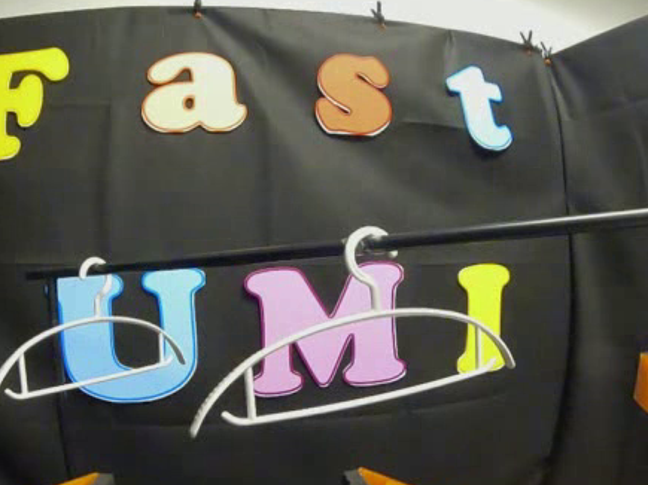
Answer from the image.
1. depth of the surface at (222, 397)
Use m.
0.902 m
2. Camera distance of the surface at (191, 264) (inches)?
21.8 in
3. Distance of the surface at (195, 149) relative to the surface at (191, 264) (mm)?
529 mm
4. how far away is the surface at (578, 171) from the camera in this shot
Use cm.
123.8 cm
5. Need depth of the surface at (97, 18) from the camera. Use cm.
97.8 cm
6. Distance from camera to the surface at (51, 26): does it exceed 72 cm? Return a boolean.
True
